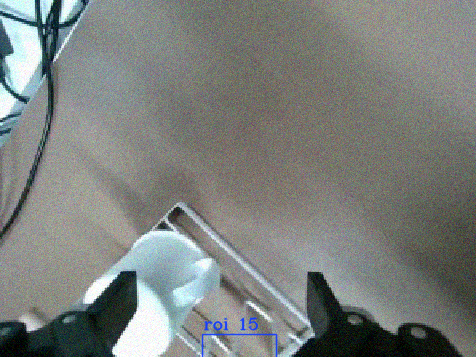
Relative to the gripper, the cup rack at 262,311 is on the right.
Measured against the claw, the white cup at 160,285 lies left.
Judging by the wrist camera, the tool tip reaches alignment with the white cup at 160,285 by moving down.
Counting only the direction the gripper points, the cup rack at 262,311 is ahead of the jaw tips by 185 mm.
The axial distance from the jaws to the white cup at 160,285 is 30 mm.
